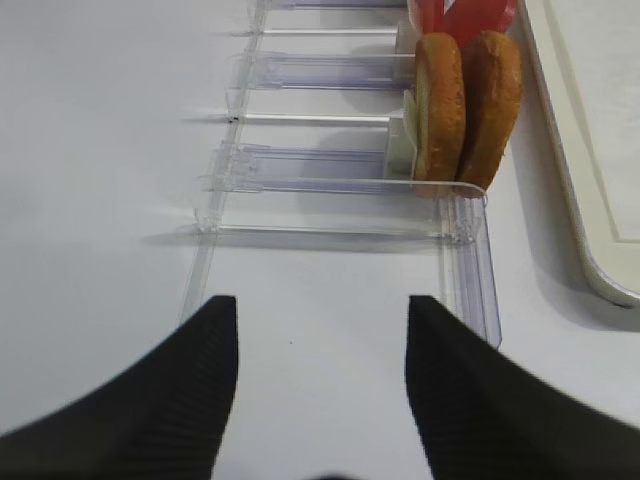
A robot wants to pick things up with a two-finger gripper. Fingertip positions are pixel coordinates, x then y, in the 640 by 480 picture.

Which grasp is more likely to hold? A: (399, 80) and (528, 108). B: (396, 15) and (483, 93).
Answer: A

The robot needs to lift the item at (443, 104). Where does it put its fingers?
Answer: [[397, 93], [534, 114]]

